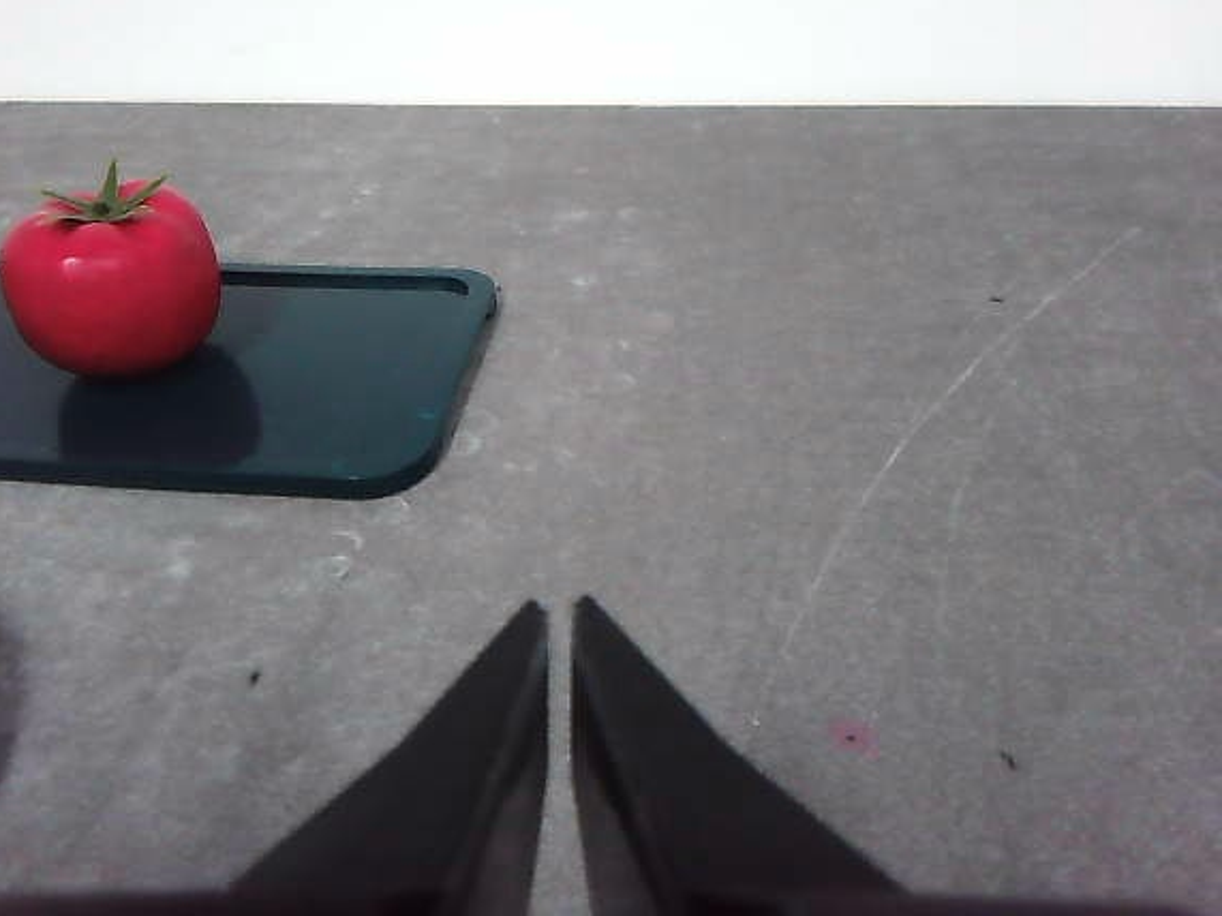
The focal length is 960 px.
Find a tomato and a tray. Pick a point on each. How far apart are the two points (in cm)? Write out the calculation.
Tomato: pixel (112, 285), depth ~ 35.8 cm
Tray: pixel (324, 394), depth ~ 37.8 cm
Gap across the image ~ 8.3 cm
Depth gap = 37.8 - 35.8 = 2.0 cm
Distance = sqrt(gap across the image**2 + depth gap**2) = sqrt(8.3**2 + 2.0**2) = 8.5 cm
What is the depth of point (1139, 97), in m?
0.646
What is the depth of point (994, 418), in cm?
35.7
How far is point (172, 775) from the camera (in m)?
0.241
